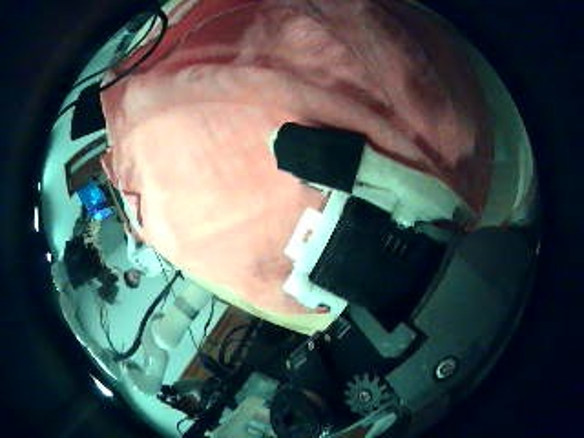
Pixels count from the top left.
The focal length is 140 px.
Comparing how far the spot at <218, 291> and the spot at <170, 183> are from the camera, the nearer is the spot at <170, 183>.
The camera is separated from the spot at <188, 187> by 104 mm.
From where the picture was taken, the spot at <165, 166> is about 104 mm away.
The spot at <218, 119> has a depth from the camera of 62 mm.
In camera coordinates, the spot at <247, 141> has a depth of 64 mm.
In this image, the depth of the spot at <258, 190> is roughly 78 mm.
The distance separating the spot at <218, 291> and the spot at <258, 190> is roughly 338 mm.
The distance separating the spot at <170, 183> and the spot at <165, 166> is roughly 19 mm.
